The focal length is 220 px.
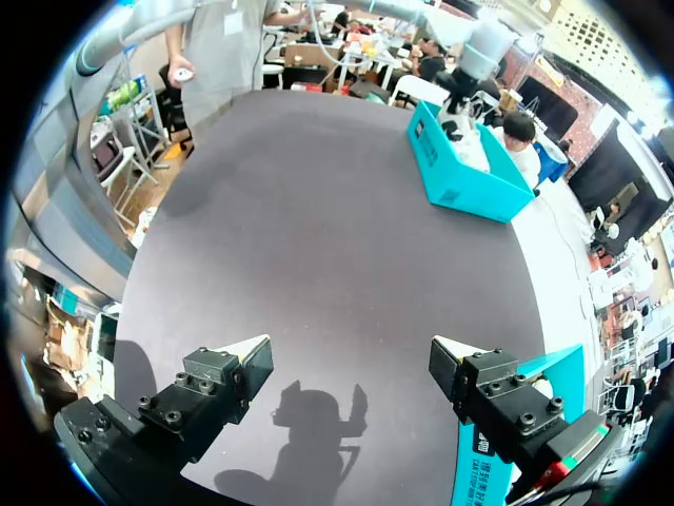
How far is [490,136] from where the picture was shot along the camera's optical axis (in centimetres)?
60.3

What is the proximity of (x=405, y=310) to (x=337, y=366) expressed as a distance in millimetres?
150

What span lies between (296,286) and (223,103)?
2.821 ft

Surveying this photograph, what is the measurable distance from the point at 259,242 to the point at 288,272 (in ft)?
0.26

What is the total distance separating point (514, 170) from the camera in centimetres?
51.0

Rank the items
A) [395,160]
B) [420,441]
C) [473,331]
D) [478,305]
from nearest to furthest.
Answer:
[420,441] → [473,331] → [478,305] → [395,160]

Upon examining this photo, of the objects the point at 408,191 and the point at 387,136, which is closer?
the point at 408,191

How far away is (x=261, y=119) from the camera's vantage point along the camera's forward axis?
1.835 ft

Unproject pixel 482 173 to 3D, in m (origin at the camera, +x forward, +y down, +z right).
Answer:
(0.406, -0.191, 0.292)

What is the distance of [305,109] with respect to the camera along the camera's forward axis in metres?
0.63

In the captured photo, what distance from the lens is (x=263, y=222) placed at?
39.0 centimetres

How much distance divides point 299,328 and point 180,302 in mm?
213

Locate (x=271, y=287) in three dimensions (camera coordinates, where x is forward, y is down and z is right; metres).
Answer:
(0.338, 0.045, -0.130)

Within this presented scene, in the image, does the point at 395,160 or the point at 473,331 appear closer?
the point at 473,331

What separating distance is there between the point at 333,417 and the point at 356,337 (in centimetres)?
13.3

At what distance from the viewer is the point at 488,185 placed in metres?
0.43

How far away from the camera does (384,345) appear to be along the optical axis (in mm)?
334

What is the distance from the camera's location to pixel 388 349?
13.04 inches

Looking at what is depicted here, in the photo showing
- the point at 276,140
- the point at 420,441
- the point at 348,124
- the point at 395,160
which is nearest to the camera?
the point at 420,441

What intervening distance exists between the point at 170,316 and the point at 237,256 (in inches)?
6.53

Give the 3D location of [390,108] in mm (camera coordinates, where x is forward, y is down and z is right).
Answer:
(769, -637, 162)

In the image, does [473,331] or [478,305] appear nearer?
[473,331]

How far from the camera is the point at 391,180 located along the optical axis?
519mm
